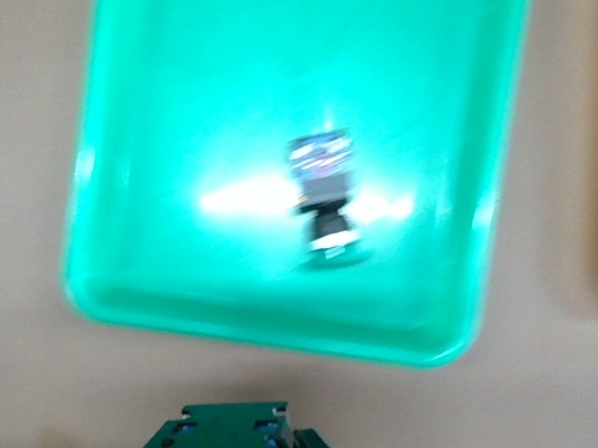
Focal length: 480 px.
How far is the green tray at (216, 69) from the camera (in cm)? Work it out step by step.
Physical span ~ 25.2 cm
Edges: (83, 121), (498, 174)
Span in pixels = sqrt((498 - 83)**2 + (174 - 121)**2) = 418 px
Distance = focal length * physical span / span in pixels = 480 * 25.2 / 418 = 28.9 cm
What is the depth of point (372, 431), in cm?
31.5
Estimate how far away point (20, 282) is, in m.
0.319
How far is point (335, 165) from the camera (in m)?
0.277
